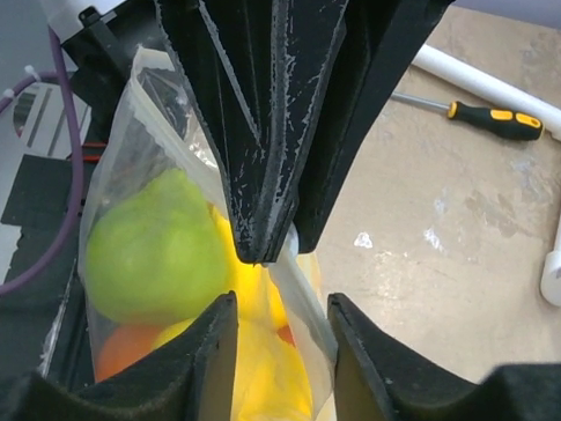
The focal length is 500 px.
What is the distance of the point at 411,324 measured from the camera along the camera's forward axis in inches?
17.42

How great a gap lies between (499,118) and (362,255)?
21.8 centimetres

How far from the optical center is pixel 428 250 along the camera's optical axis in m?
0.47

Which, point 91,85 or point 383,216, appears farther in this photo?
point 383,216

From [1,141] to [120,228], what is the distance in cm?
25.8

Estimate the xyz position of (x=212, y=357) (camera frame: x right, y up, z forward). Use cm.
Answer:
(-1.2, -2.6, 8.8)

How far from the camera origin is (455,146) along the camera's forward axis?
53.1 centimetres

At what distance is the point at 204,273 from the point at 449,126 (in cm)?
38.4

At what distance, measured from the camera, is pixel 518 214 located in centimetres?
50.9

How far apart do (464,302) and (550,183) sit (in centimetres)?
18.1

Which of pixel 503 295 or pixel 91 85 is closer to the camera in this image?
pixel 91 85

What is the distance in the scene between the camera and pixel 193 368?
0.08 m

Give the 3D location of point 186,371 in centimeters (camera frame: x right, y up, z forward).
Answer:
(-1.5, -2.5, 7.9)

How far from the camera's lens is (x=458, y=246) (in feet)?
1.58

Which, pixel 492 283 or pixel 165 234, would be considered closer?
pixel 165 234

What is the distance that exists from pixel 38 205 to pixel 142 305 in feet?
0.74

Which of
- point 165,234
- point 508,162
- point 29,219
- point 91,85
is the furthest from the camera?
point 508,162

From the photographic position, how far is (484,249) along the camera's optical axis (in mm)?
486

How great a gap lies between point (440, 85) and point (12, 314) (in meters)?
0.48

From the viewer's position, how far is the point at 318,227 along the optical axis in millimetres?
143

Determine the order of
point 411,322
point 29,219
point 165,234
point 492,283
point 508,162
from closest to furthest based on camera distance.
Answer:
point 165,234, point 29,219, point 411,322, point 492,283, point 508,162

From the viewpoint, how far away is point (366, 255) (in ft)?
1.52

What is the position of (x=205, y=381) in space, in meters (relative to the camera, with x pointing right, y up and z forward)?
(-0.011, -0.026, 0.077)
